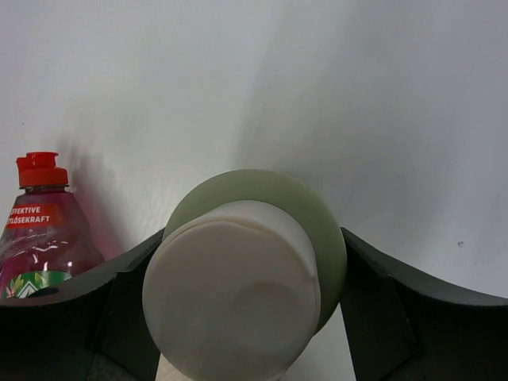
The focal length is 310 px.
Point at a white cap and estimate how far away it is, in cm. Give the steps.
Location: (232, 297)
Endpoints: (143, 290), (319, 290)
Apparent size = 319 − 143 = 176 px
Actual size ≈ 4.6 cm
Distance = focal length × actual size ÷ apparent size = 310 × 4.6 ÷ 176 = 8.1 cm
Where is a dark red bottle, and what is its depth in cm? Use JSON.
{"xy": [48, 248], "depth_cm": 21.1}
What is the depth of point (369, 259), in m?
0.101
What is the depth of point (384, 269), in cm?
9.2
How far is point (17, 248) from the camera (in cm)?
20.9
